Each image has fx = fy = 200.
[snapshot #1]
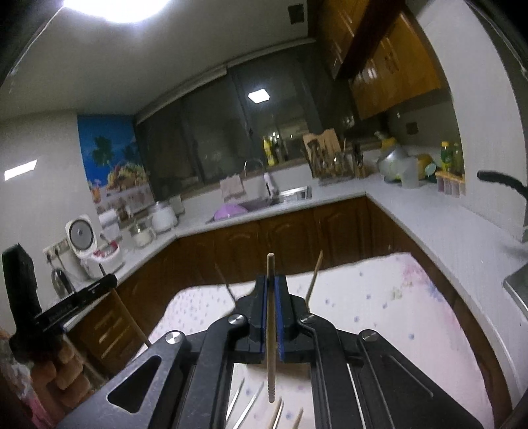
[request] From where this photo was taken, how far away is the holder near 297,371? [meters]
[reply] 0.289
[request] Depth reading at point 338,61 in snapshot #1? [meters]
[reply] 1.085
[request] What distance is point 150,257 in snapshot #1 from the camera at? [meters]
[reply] 1.220
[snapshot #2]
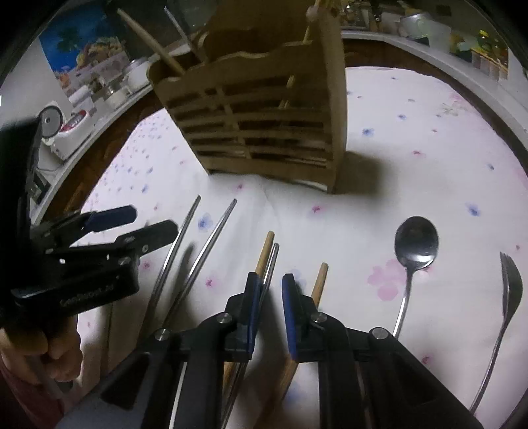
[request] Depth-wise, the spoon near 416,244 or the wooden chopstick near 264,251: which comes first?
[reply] spoon
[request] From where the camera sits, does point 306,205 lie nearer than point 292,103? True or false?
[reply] False
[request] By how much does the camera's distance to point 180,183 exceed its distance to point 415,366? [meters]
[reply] 0.176
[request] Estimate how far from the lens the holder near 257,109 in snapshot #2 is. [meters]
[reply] 0.122
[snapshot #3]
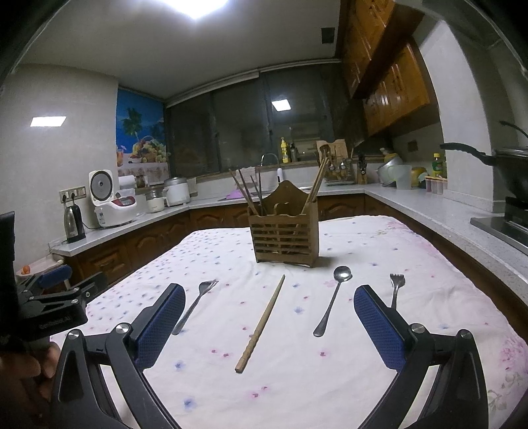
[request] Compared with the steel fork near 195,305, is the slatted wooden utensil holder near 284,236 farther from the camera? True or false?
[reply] True
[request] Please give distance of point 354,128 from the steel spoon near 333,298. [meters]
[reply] 2.050
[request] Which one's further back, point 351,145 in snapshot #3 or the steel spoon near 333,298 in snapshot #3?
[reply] point 351,145 in snapshot #3
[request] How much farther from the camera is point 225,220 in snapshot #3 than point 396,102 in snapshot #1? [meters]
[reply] 0.849
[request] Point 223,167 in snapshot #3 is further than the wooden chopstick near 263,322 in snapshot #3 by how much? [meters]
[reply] 1.991
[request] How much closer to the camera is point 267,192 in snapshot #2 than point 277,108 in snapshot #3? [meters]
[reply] 1.801
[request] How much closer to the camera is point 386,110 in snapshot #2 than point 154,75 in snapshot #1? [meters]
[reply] 1.072
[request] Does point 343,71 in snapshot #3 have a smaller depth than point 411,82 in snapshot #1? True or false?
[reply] False
